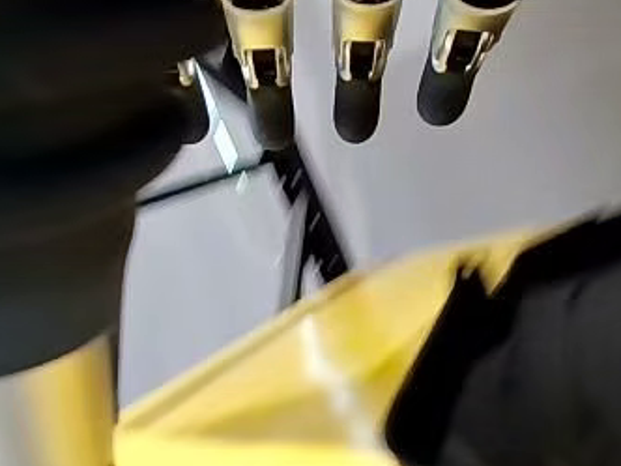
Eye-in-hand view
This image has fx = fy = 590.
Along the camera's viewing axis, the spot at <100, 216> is 6.5 cm out.
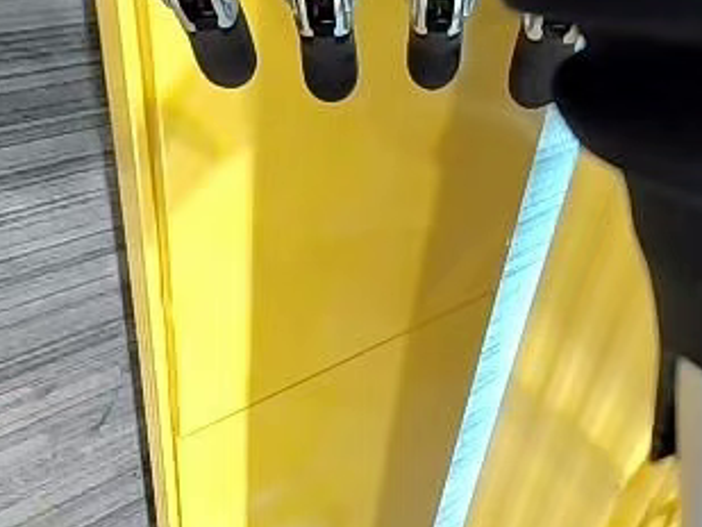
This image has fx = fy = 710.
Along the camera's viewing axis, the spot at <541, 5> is 6.5 cm out.
